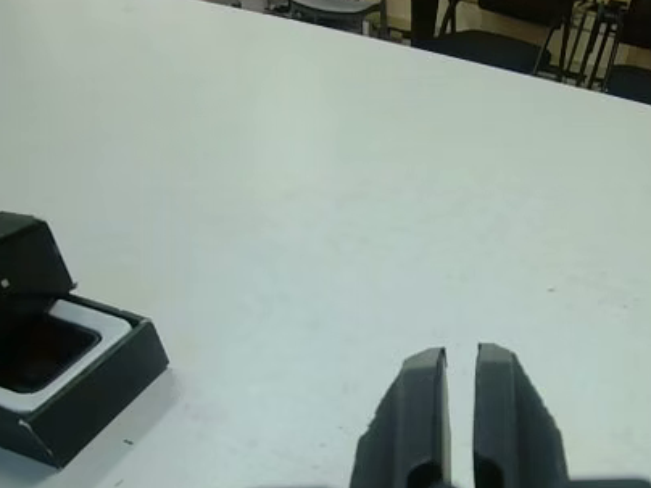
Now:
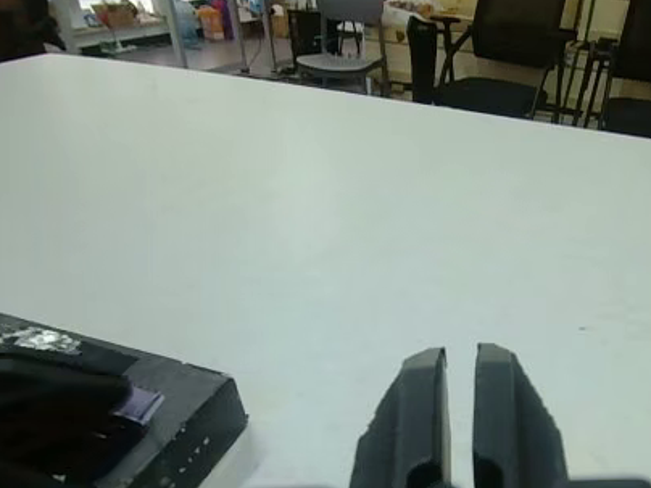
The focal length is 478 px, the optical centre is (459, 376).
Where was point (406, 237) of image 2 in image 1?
[378, 181]
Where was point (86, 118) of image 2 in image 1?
[50, 35]
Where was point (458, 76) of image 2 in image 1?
[460, 27]
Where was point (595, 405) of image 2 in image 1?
[551, 363]
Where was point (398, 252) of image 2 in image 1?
[367, 195]
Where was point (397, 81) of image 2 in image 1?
[395, 27]
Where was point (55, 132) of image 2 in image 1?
[16, 49]
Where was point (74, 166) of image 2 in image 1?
[31, 84]
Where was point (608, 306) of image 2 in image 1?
[579, 267]
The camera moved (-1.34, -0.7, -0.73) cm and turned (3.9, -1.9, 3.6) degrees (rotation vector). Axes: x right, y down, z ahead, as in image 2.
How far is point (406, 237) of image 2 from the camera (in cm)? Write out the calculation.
Same point in image 1: (378, 181)
Lens distortion: small
Corrected for the turn = (378, 181) rotated by (-3.9, 1.9, -3.6) degrees = (385, 224)
Disparity in x = 385 − 406 = -21 px
Pixels from centre = 385 − 459 = -74 px
Depth = (focal length × move right − pixels from centre × move ahead) ÷ disparity = (478 × (-1.34) − (-74) × (-0.73)) ÷ (-21) = (-640.52 − 54.02) ÷ (-21) = -694.54 ÷ (-21) = 33.1 cm
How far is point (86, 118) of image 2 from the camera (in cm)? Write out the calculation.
Same point in image 1: (50, 35)
Lens distortion: too large to triangulate
Estimated depth ≈ 48.1 cm
